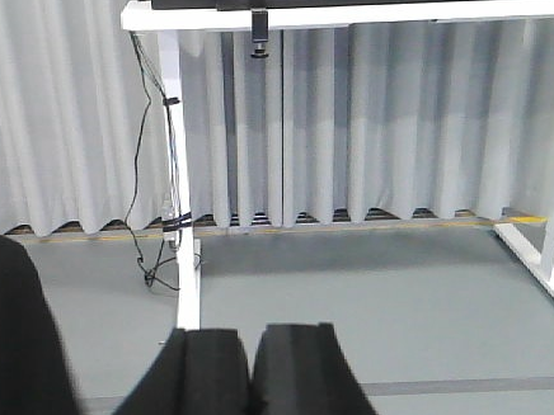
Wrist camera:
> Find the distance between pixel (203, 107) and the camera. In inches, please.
78.5 inches.
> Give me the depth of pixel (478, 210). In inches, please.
87.9 inches.
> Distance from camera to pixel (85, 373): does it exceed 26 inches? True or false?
True.
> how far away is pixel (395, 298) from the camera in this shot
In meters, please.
1.805 meters.
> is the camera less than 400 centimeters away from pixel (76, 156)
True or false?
True.
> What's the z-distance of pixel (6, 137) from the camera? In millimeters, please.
2006 millimeters.
